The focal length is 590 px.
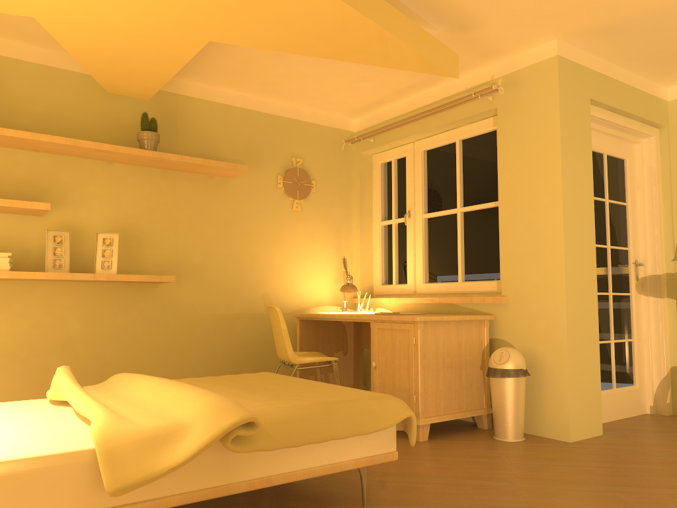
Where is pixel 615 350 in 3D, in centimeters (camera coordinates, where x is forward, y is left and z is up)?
(410, -194, -68)

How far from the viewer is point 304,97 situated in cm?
458

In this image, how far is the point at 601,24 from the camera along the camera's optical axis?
339 cm

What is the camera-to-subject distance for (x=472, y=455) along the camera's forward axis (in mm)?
3084

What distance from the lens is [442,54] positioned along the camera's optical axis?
340 cm

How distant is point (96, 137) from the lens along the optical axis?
387 centimetres

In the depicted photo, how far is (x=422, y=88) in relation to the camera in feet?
14.4

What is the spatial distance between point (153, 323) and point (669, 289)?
12.1 feet

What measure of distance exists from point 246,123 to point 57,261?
5.76 feet

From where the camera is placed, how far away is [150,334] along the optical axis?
3.98 metres

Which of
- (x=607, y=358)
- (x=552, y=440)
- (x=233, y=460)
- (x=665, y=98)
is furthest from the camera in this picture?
(x=665, y=98)

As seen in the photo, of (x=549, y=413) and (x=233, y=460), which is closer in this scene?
(x=233, y=460)

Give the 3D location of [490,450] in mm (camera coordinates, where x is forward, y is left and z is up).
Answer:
(3181, -823, -1067)

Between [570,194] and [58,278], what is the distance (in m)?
3.06

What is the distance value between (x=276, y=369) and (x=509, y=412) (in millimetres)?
1647

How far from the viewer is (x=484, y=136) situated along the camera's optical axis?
4.18 metres

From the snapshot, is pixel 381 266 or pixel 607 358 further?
pixel 381 266

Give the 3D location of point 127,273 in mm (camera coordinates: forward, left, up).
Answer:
(3925, 1410, -131)

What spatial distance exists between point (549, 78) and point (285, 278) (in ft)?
7.79

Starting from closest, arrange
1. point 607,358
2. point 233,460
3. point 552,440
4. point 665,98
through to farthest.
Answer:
point 233,460, point 552,440, point 607,358, point 665,98

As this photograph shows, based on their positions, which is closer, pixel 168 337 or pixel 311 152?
pixel 168 337

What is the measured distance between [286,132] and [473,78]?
60.2 inches

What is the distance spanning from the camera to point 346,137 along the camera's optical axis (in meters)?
5.10
